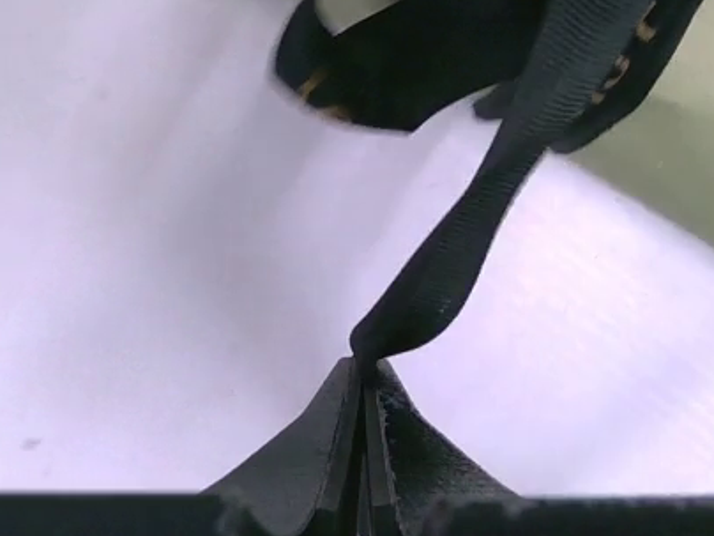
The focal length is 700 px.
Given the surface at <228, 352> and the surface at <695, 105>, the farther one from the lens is the surface at <228, 352>.
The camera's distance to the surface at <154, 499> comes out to 34 mm.
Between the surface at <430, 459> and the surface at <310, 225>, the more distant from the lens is the surface at <310, 225>.
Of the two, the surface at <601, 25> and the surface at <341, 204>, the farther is the surface at <341, 204>.
